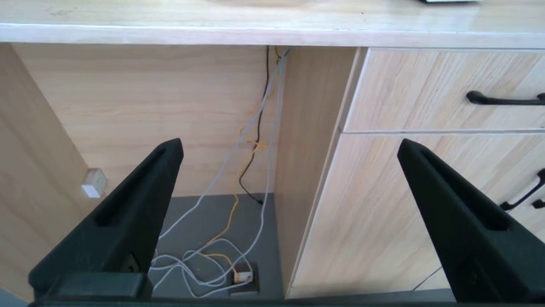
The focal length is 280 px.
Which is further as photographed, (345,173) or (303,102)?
(303,102)

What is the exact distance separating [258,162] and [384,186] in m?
0.66

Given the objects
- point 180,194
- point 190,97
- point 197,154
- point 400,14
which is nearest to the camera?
point 400,14

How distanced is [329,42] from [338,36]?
12mm

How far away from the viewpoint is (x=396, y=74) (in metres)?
0.36

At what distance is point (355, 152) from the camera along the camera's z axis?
455 millimetres

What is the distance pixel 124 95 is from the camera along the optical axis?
870 millimetres

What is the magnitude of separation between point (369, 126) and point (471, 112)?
158 millimetres

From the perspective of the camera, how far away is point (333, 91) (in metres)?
0.43

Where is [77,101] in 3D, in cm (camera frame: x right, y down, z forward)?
(-59.7, -19.7, 87.0)

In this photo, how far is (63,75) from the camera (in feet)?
2.64

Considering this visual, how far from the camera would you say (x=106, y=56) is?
2.540 ft

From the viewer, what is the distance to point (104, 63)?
0.79 meters

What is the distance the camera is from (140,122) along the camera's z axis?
952 mm

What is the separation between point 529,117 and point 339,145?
1.030 feet

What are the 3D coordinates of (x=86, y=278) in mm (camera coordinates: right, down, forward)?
(-42, 26, 65)

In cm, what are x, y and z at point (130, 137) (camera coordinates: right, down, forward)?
(-49.5, -9.5, 100.2)

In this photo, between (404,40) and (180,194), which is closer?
(404,40)

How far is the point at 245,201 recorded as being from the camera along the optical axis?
123.6 centimetres

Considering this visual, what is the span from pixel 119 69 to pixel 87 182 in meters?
0.47

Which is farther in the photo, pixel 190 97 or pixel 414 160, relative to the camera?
pixel 190 97

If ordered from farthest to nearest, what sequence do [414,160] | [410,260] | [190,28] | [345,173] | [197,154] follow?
[197,154]
[410,260]
[345,173]
[190,28]
[414,160]

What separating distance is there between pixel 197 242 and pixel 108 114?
571mm
